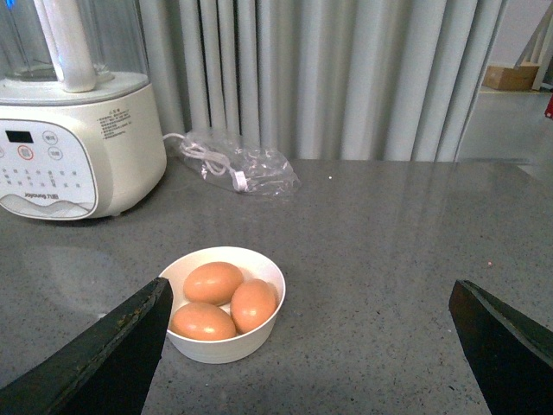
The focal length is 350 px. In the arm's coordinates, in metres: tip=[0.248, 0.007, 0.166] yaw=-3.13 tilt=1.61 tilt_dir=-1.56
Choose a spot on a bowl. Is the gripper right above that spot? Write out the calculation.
Bowl: pixel (254, 264)
Where the gripper would land: below the picture
Error right in the picture ≈ -0.036 m
Error up in the picture ≈ 0.207 m
Picture right, in the arm's axes = (cos(yaw), sin(yaw)) = (cos(-3.13), sin(-3.13)) = (-1.000, -0.012)
Picture up, in the arm's axes = (-sin(yaw), cos(yaw)) = (0.012, -1.000)
Move = error right × picture right + error up × picture up = -0.036 × (-1.000, -0.012) + 0.207 × (0.012, -1.000) = (0.038, -0.207) m
Target = tip + move = (0.248, 0.007) + (0.038, -0.207) = (0.286, -0.200) m
Distance to move = √(0.038² + (-0.207)²) = 0.210 m
Lined up (within 0.02 m)? 0.210 ≥ 0.02, so no
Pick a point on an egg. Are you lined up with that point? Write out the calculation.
Egg: pixel (213, 281)
Where the gripper would land: below the picture
Error right in the picture ≈ -0.072 m
Error up in the picture ≈ 0.179 m
Picture right, in the arm's axes = (cos(yaw), sin(yaw)) = (cos(-3.13), sin(-3.13)) = (-1.000, -0.012)
Picture up, in the arm's axes = (-sin(yaw), cos(yaw)) = (0.012, -1.000)
Move = error right × picture right + error up × picture up = -0.072 × (-1.000, -0.012) + 0.179 × (0.012, -1.000) = (0.074, -0.178) m
Target = tip + move = (0.248, 0.007) + (0.074, -0.178) = (0.322, -0.171) m
Distance to move = √(0.074² + (-0.178)²) = 0.193 m
Lined up (within 0.02 m)? 0.193 ≥ 0.02, so no
